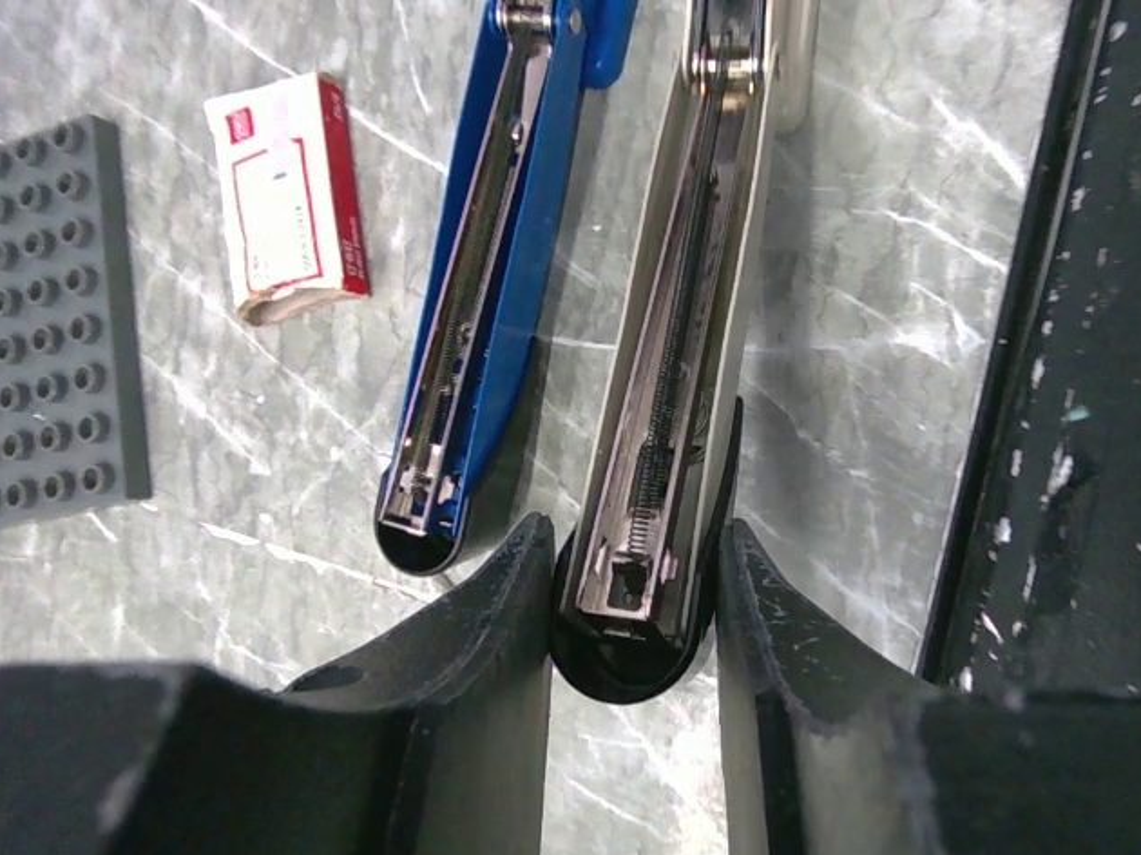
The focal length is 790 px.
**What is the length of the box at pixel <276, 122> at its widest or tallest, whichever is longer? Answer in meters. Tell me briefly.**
A ruler laid along the box at pixel <276, 122> would read about 0.067 m.

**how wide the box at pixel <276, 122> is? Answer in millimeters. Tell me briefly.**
The true width of the box at pixel <276, 122> is 41 mm.

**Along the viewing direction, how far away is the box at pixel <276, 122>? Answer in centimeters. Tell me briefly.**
The range from the camera to the box at pixel <276, 122> is 22.9 cm.

